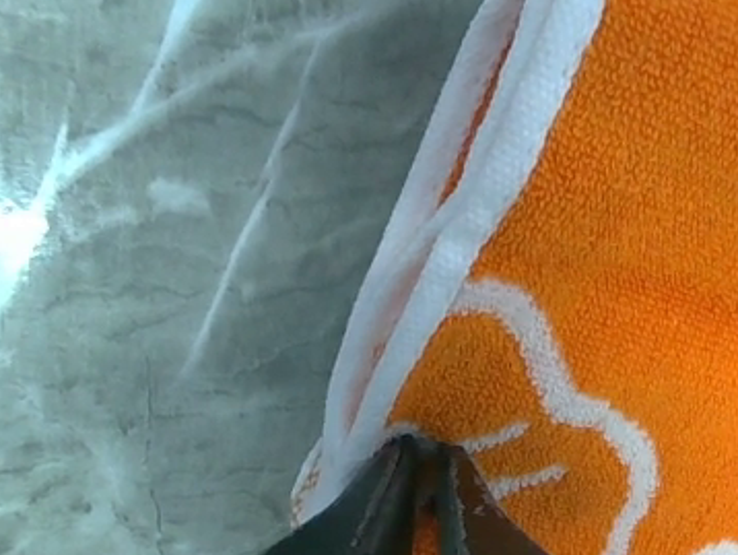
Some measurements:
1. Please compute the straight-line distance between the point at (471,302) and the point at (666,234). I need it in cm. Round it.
3 cm
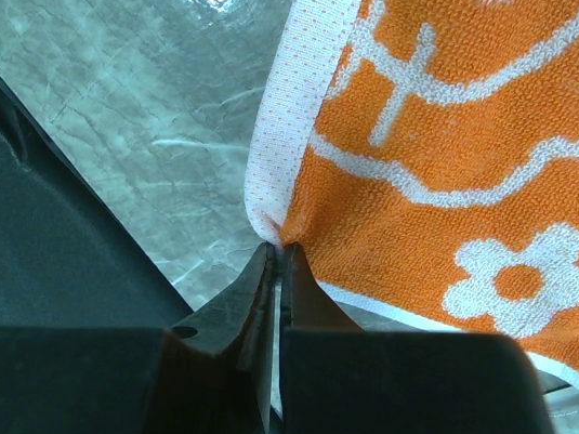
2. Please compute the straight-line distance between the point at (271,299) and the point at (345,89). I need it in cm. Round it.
6 cm
